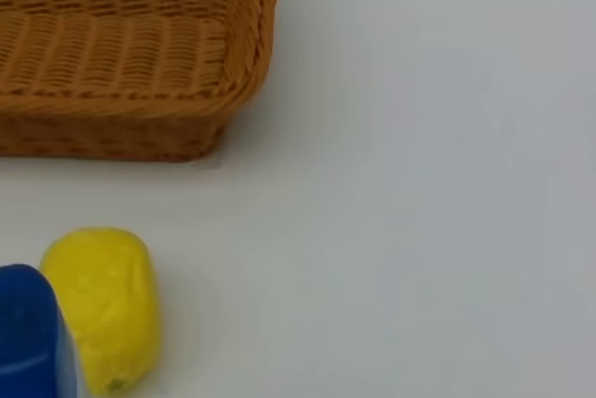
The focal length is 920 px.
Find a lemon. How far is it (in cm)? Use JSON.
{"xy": [99, 271], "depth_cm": 42.5}
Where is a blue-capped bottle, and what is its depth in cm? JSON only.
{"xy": [11, 348], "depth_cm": 24.8}
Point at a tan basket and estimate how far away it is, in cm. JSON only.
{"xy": [79, 39], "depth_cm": 64.4}
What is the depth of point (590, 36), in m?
0.621
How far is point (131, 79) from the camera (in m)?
0.609
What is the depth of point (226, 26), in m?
0.639
